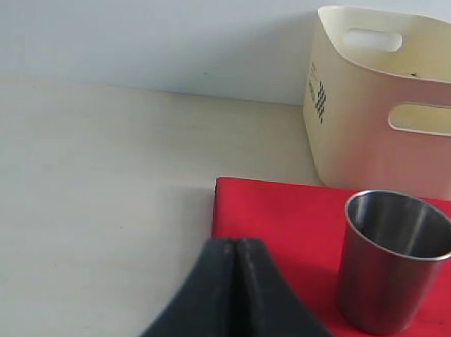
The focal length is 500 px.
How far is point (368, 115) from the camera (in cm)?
45.2
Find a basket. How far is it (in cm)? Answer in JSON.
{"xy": [410, 101], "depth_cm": 43.4}
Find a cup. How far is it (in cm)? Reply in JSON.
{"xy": [400, 239], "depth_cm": 36.0}
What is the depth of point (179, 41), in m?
0.649
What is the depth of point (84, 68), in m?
0.671
